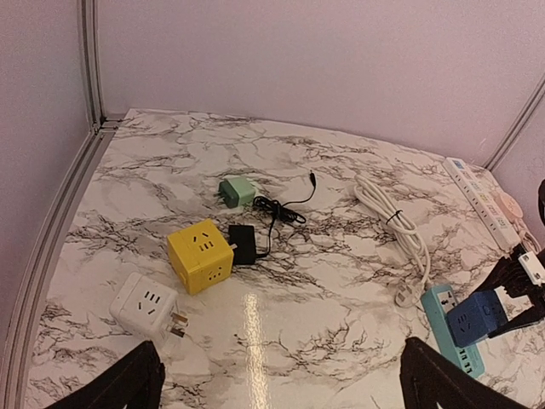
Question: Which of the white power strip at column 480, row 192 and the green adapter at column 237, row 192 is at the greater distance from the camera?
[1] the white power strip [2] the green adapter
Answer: 1

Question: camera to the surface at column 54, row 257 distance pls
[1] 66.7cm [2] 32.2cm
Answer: 2

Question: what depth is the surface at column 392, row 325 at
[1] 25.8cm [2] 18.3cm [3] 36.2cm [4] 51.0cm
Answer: 3

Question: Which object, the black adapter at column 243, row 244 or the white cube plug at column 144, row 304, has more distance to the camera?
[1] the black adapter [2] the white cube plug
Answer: 1

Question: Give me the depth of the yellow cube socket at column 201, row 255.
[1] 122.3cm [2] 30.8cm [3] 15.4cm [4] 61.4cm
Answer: 2

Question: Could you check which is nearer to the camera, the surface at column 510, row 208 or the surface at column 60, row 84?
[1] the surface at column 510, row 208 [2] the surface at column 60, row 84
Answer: 2

